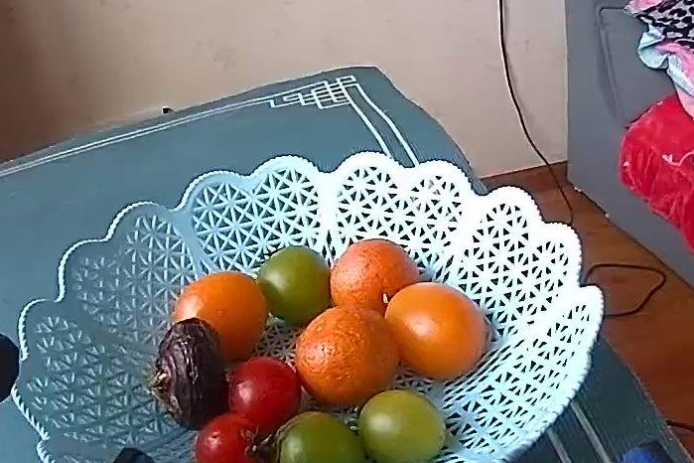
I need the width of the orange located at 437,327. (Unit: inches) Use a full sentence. The true width of the orange located at 437,327 is 1.4 inches.
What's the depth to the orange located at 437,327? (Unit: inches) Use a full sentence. The z-distance from the camera to the orange located at 437,327 is 9.0 inches.
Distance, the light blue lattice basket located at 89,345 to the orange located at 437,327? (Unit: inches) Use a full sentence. The light blue lattice basket located at 89,345 and the orange located at 437,327 sit about 5.4 inches from each other.
